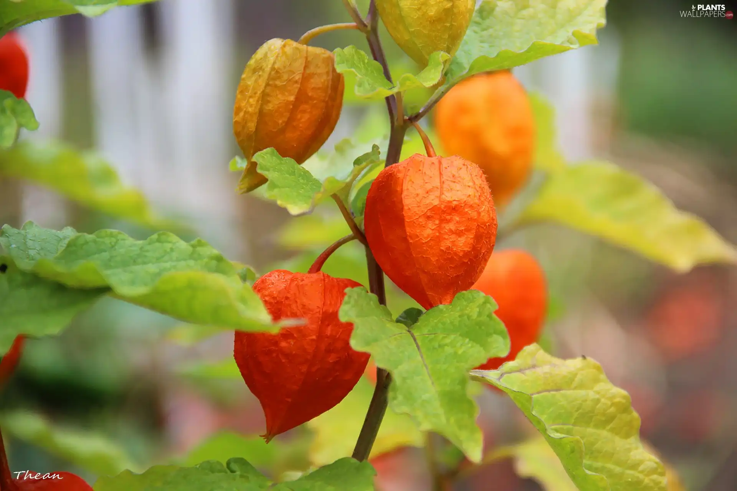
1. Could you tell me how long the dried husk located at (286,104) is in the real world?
My estimate is 5.3 cm.
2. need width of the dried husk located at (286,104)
I'd put it at 3.5 cm.
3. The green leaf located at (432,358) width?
4.2 cm, roughly.
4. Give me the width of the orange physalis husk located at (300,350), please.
It measures about 4.2 cm.
